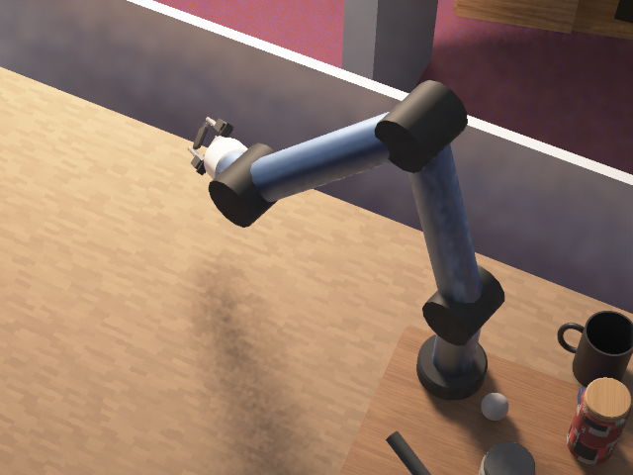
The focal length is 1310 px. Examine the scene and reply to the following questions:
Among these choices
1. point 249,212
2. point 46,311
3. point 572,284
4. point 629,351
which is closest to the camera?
point 249,212

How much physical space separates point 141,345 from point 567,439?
684 millimetres

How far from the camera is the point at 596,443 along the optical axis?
6.347ft

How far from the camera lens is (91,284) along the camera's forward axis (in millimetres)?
2174

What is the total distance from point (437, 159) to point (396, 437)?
1.394ft

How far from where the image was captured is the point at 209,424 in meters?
2.03

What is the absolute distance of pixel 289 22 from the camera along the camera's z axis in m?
3.49

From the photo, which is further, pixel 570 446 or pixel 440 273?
pixel 570 446

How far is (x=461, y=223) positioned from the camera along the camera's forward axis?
1.80m

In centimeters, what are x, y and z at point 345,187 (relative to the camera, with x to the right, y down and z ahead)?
(5.6, -9.5, 250.7)

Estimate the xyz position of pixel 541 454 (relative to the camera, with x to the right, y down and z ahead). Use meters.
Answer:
(0.343, 0.331, 2.004)

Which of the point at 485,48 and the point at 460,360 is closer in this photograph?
the point at 460,360

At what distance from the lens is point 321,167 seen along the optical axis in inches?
69.80

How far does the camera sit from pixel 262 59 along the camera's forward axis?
2.33 metres

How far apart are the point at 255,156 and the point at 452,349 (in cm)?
42.2

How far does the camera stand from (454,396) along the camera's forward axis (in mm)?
2041

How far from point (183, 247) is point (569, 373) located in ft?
2.20
